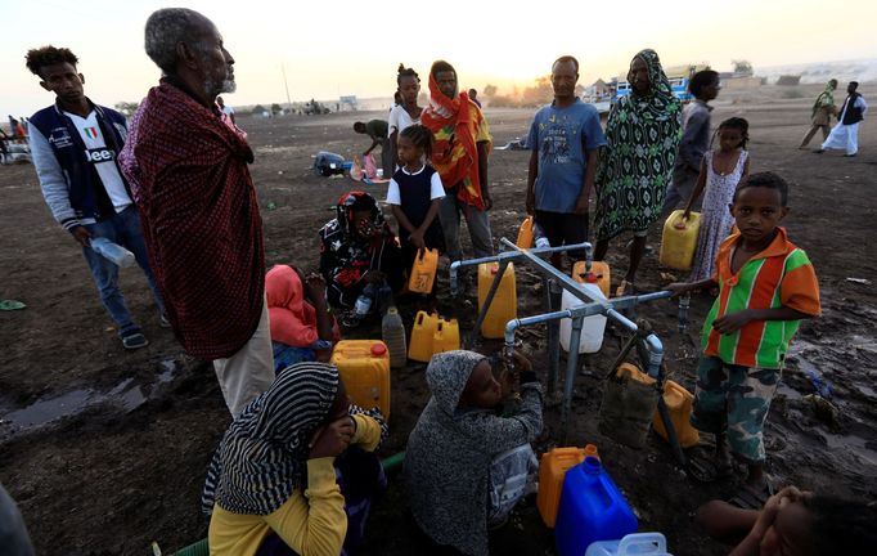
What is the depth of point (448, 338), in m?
3.432
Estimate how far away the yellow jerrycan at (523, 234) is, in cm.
450.0
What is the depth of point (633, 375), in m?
2.242
